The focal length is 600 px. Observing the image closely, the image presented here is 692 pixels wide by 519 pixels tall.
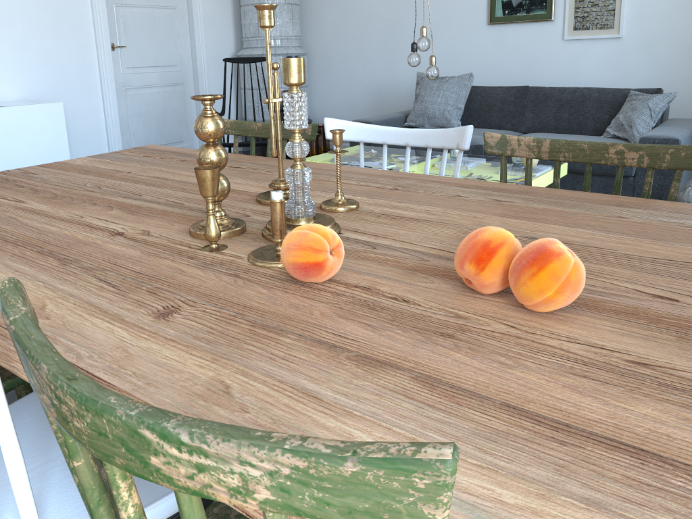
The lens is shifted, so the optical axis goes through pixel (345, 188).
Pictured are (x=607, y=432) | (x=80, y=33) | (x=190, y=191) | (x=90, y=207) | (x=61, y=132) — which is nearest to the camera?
(x=607, y=432)

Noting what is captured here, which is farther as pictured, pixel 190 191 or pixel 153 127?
pixel 153 127

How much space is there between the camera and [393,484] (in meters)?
0.31

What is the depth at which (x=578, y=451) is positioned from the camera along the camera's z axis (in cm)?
46

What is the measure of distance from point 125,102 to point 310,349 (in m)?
5.21

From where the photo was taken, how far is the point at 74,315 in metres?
0.73

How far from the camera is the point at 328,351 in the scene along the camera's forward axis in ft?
2.07

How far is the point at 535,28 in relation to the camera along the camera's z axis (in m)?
4.91

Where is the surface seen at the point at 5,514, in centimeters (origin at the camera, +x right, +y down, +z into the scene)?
(-45, 43, 79)

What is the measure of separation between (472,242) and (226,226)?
1.55 feet

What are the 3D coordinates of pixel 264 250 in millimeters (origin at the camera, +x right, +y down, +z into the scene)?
(-129, 98, 946)

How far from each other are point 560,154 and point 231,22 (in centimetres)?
538

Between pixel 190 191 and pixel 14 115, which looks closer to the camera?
pixel 190 191

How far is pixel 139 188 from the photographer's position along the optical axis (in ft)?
4.80

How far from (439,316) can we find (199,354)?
28 centimetres

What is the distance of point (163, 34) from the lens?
18.4 feet

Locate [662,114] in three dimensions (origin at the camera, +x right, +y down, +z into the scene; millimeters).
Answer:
(2234, -522, 4199)

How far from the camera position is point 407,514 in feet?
1.03

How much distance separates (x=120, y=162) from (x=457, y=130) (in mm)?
1031

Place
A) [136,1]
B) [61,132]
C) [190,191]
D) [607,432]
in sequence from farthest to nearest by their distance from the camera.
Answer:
1. [136,1]
2. [61,132]
3. [190,191]
4. [607,432]

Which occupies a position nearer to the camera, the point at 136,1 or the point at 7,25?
the point at 7,25

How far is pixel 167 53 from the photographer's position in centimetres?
567

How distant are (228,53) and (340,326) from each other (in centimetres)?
587
